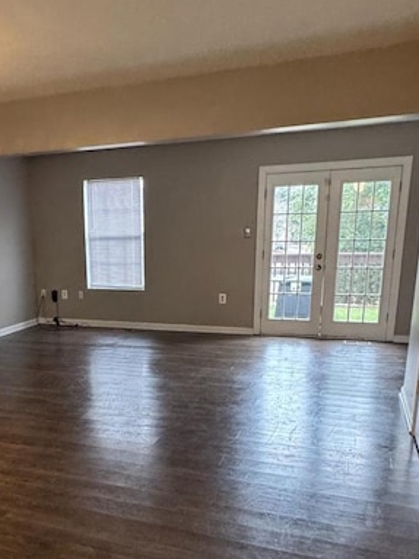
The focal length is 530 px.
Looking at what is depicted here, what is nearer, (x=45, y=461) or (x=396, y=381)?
(x=45, y=461)

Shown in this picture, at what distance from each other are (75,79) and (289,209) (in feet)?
11.9

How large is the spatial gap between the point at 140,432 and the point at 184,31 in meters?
2.55

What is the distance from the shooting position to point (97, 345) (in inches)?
256

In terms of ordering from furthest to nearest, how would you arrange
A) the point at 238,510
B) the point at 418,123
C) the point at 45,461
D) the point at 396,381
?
the point at 418,123
the point at 396,381
the point at 45,461
the point at 238,510

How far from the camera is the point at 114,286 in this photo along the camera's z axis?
25.1ft

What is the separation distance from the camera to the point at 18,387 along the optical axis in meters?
4.80

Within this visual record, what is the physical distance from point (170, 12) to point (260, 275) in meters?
4.47

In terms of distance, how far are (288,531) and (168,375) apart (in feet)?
9.18

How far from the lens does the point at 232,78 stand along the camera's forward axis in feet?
12.9

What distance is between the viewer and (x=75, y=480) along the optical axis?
2.99 m

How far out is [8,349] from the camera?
247 inches

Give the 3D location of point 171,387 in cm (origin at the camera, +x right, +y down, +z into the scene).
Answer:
(-37, 103, 485)

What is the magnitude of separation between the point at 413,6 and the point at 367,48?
610mm

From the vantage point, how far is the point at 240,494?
115 inches

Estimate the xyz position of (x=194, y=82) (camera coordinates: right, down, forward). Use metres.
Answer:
(-0.15, -1.32, 4.00)

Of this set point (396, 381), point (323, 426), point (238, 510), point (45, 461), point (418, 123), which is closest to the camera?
point (238, 510)

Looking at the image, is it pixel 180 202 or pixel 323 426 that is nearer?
pixel 323 426

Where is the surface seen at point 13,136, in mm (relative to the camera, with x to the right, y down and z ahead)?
(-1628, -1146, 4388)

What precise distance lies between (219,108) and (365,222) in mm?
3278

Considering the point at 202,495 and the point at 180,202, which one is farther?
the point at 180,202

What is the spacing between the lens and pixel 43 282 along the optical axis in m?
7.88

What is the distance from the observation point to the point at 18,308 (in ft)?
24.4
